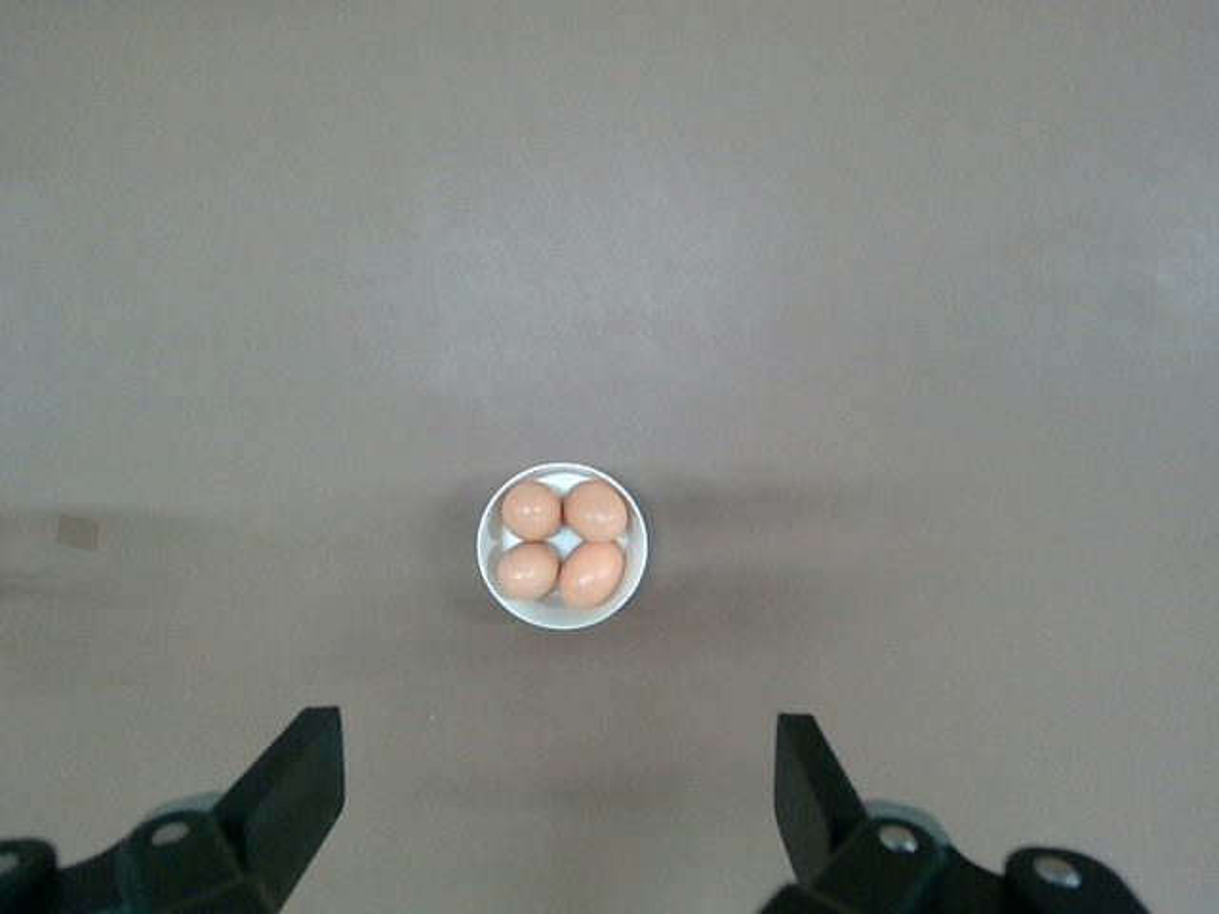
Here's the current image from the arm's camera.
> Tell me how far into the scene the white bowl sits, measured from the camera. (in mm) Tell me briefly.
Roughly 529 millimetres from the viewpoint.
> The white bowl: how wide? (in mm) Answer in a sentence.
That'd be about 121 millimetres.
